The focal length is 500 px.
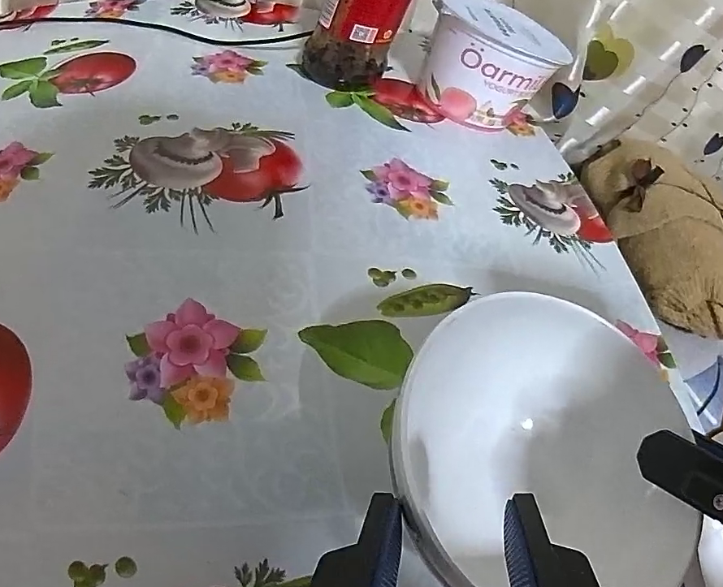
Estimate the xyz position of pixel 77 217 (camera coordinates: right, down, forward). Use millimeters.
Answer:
(-144, -43, 222)

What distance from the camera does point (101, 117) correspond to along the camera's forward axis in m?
0.274

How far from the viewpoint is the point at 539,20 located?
0.420 m

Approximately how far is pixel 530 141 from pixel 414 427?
13.54 inches

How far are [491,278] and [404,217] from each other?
0.059 metres

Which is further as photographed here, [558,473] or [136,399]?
[136,399]

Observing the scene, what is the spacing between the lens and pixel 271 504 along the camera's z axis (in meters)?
0.166

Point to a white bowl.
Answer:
(533, 439)

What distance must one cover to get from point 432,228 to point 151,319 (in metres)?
0.161

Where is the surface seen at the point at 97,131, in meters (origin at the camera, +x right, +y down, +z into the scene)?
(-0.163, -0.104, 0.265)

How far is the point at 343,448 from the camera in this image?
187 millimetres

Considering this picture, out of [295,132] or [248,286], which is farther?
[295,132]

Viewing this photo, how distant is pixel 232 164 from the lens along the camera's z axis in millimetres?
273

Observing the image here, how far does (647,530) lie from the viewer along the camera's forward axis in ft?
0.424

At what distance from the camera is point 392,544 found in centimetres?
9.3

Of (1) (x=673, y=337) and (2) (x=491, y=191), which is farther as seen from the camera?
(1) (x=673, y=337)

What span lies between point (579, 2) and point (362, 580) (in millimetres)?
476

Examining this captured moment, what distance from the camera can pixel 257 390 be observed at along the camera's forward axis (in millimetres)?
193
